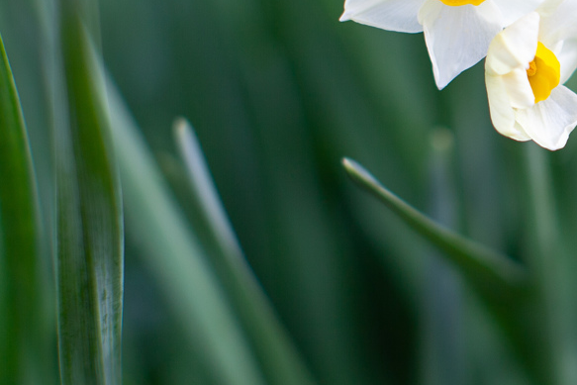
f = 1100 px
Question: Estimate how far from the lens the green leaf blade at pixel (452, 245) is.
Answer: 17.5 centimetres

